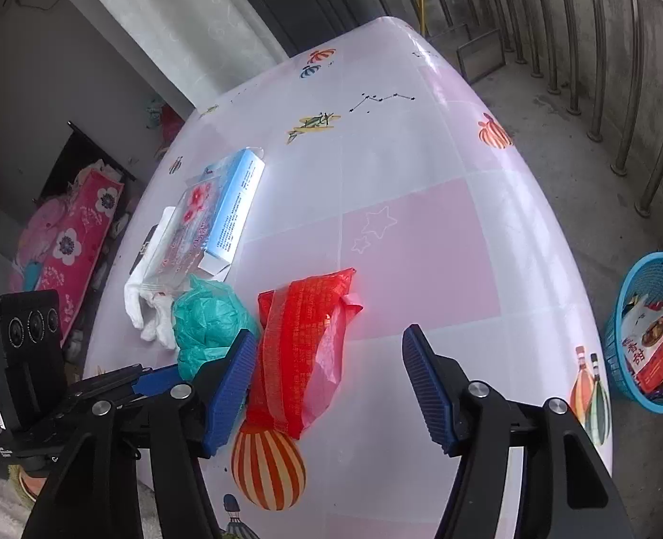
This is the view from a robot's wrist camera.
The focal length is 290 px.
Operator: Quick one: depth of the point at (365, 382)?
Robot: The depth is 5.9 in.
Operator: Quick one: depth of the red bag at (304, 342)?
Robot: The depth is 5.9 in.
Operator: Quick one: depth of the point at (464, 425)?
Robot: The depth is 2.6 in.
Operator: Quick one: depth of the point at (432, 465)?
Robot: The depth is 4.4 in.
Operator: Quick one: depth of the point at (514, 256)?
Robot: The depth is 5.6 in.
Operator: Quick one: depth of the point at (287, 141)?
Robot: The depth is 12.4 in.
